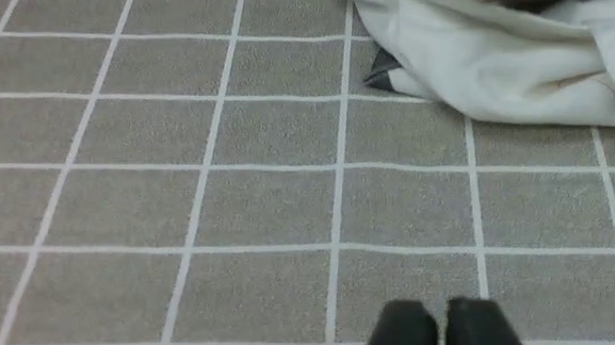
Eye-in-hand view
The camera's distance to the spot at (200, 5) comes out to 420 mm.
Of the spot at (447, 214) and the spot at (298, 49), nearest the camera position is the spot at (447, 214).
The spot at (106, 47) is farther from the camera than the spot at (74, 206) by 66 mm.
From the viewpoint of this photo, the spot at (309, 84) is 377 mm away.
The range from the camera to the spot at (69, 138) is 359 mm.
